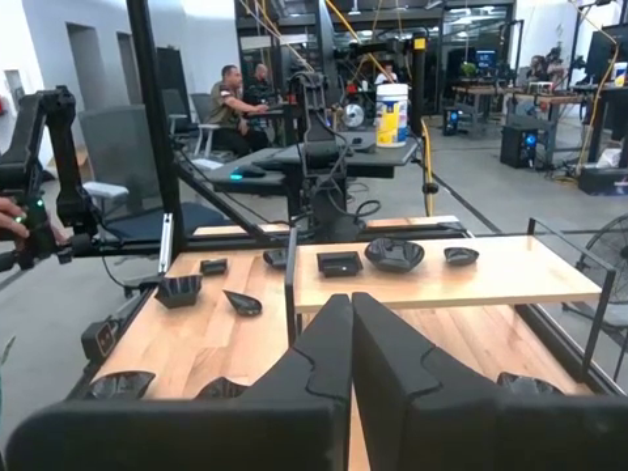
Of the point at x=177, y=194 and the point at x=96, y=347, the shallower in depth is the point at x=96, y=347.
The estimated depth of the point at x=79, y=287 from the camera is 268 cm.
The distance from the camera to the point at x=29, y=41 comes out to 450 cm.
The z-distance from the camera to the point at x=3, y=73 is 445 cm.
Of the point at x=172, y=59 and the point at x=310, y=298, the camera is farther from the point at x=172, y=59.
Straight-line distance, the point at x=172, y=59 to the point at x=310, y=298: 525 cm.
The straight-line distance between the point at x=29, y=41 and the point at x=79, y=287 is 338 cm.
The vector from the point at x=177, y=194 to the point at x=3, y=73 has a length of 479 cm.
